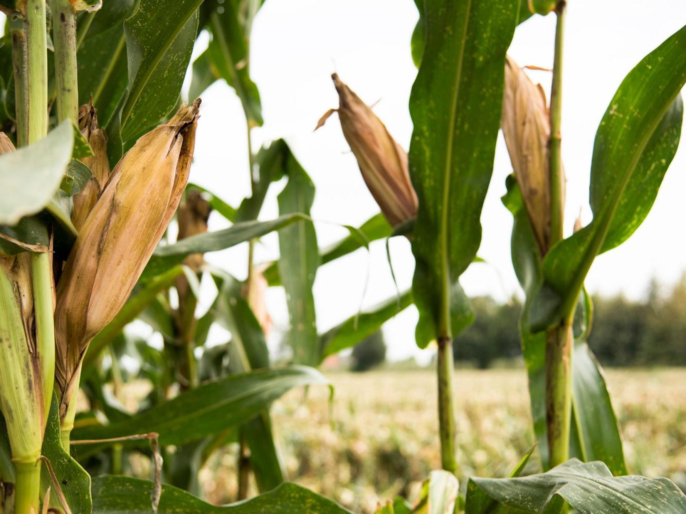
[request] What's the z-distance of the dried corn husk at pixel x=120, y=241 from the camera? I need it in millimetres.
[reply] 563 mm
[request] Set the gripper width for the dried corn husk at pixel x=120, y=241: how wide is it? I need it in millimetres.
[reply] 57 mm
